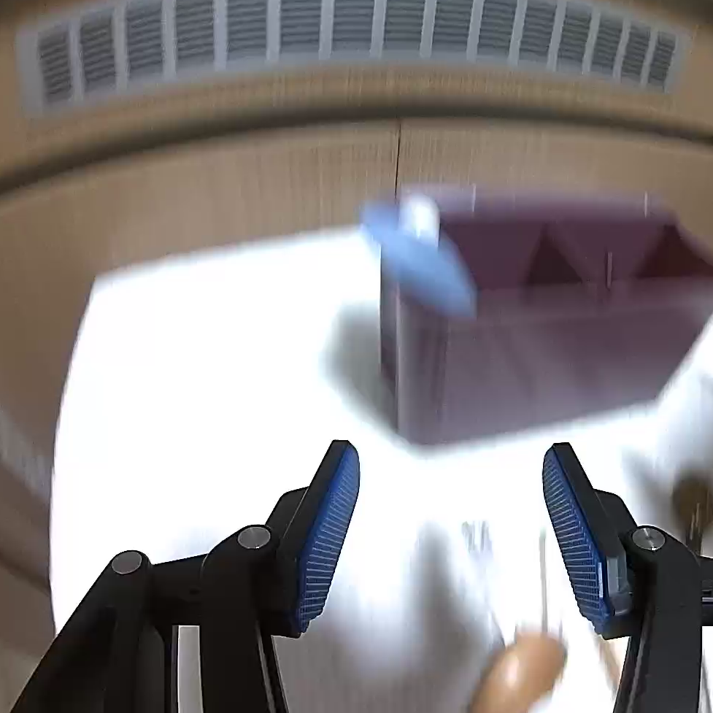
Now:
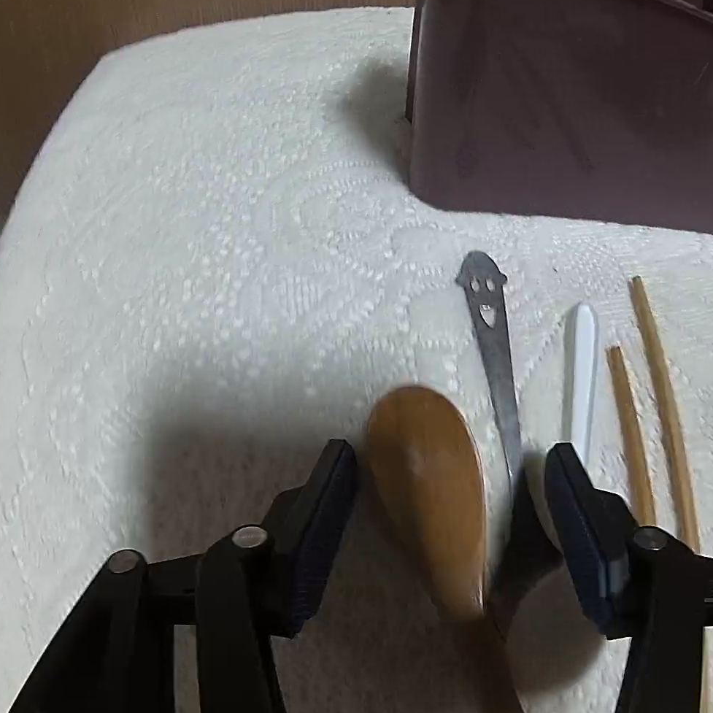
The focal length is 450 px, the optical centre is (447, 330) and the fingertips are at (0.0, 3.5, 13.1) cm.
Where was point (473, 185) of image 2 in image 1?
[447, 424]
